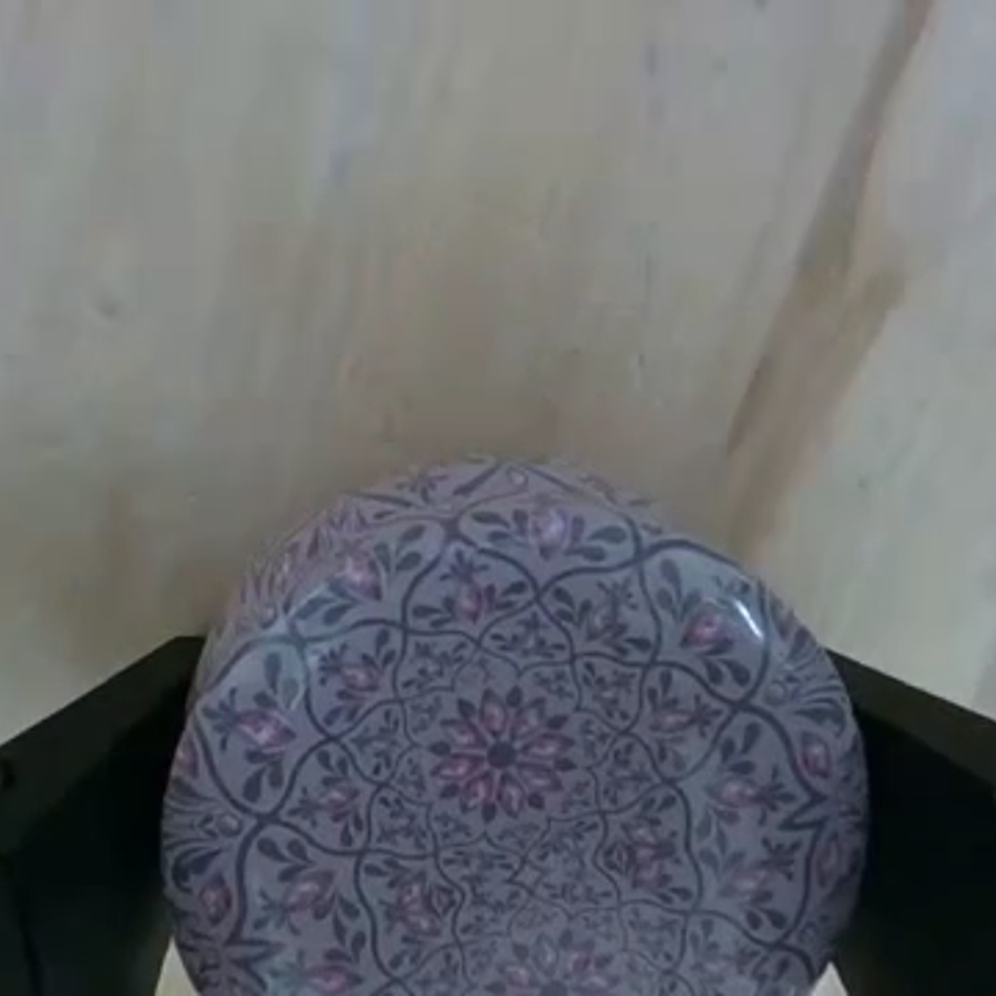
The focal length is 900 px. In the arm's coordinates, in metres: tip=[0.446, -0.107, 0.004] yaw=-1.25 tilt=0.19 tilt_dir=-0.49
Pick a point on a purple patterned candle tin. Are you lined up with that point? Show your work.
Purple patterned candle tin: pixel (515, 726)
Going straight down, the gripper lands at: (463, 663)
Offset right in the image ≈ -0.004 m
Offset up in the image ≈ 0.011 m, after correcting for the viewing angle (in raw pixels, the point is below the landing spot)
Image right, in the arm's axes = (cos(yaw), sin(yaw)) = (cos(-1.25), sin(-1.25)) = (0.315, -0.949)
Image up, in the arm's axes = (-sin(yaw), cos(yaw)) = (0.949, 0.315)
Move = offset right · image right + offset up · image up = -0.004 · (0.315, -0.949) + 0.011 · (0.949, 0.315) = (0.009, 0.007) m
Goal = tip + move = (0.446, -0.107) + (0.009, 0.007) = (0.455, -0.100) m
Length of the move = √(0.009² + 0.007²) = 0.011 m
Lined up (within 0.02 m)? 0.011 < 0.02, so yes
